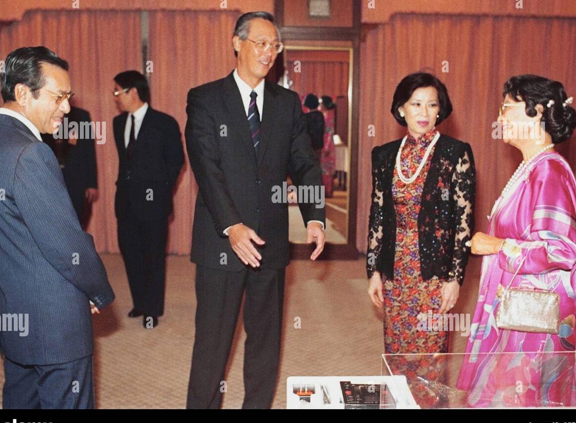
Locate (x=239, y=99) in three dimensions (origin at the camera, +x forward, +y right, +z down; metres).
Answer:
(2.47, -0.19, -0.45)

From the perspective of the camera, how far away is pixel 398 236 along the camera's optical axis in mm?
2504

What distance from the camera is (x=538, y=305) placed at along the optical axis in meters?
2.06

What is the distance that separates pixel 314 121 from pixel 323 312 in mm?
2475

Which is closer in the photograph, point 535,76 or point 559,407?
point 559,407

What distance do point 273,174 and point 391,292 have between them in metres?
0.69

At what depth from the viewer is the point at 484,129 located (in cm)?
676

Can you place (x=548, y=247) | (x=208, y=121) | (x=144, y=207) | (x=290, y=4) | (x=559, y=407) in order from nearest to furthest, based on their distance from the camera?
(x=559, y=407)
(x=548, y=247)
(x=208, y=121)
(x=144, y=207)
(x=290, y=4)

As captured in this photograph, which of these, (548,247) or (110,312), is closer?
(548,247)

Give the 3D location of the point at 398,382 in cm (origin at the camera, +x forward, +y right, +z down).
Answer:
(175, 31, 48)

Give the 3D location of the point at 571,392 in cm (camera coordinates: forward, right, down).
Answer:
(176, 81, 52)

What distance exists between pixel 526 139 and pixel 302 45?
4.45m

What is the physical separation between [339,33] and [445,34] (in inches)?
46.1

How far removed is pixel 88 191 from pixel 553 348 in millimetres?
3524

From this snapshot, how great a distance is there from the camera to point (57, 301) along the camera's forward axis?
180cm

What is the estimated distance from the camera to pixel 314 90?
6.50 meters

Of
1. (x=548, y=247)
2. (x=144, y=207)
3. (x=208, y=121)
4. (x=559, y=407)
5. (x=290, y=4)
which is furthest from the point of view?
(x=290, y=4)

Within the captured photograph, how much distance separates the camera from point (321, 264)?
21.3 ft

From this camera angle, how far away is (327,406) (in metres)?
1.65

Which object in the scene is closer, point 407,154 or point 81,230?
point 81,230

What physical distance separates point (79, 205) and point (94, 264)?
296cm

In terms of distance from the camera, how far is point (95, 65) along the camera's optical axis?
21.7 ft

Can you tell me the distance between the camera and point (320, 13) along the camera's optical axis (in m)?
6.30
